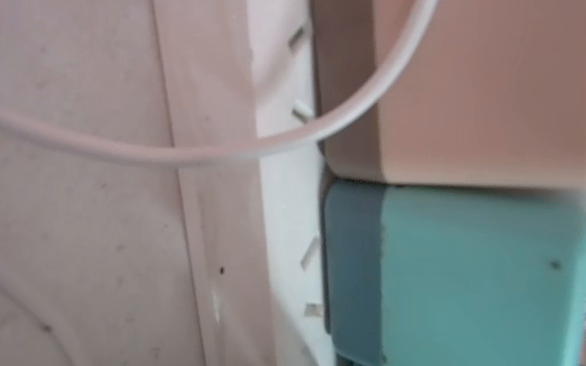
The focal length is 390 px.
distance the power strip at x=276, y=222 and the point at x=17, y=295
Give it in m. Tell me briefly.

That's roughly 0.047 metres.

Looking at this photo, what's the depth of the power strip at x=276, y=222 in m? Tell me briefly.

0.080 metres from the camera.

Say the depth of the point at x=387, y=321. Give it in m. Tell me briefly.

That's 0.087 metres.

At what distance from the camera does the point at x=17, y=295 appear in m? Tell me briefly.

Maybe 0.060 metres.

Work out how far the point at x=322, y=2 is from the point at x=387, y=311. Give it in m. Tell me briefly.

About 0.062 metres.

Estimate depth: the point at x=152, y=277. Give it in m. Tell me briefly.

The point at x=152, y=277 sits about 0.082 metres away.

dist the point at x=395, y=256 to the point at x=387, y=321 in m? Tell me briefly.

Around 0.015 metres.

how far away is the point at x=322, y=2 from the camera in this shot
Give it in m. Tell me briefly.

It's 0.077 metres away.

